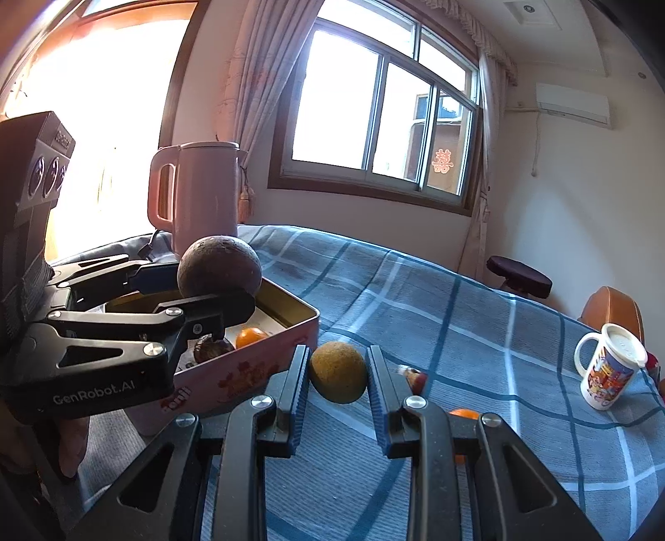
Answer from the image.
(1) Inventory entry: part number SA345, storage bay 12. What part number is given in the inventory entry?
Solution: The part number is SA345.
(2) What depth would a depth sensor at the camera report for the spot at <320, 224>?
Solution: 53.5 inches
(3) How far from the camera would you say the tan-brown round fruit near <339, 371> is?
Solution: 3.9 inches
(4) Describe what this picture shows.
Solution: A black gripper holds a small brown round fruit above a blue checked cloth, while another gripper at the left holds a dark round fruit over an open tin, with a pink jug, a printed mug and a bright window also in view.
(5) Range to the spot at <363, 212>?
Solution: 57.8 inches
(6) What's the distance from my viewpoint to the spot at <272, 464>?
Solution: 5.4 inches
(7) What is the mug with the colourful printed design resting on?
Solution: The mug is on the blue plaid cloth.
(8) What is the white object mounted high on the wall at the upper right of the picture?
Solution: An air conditioner
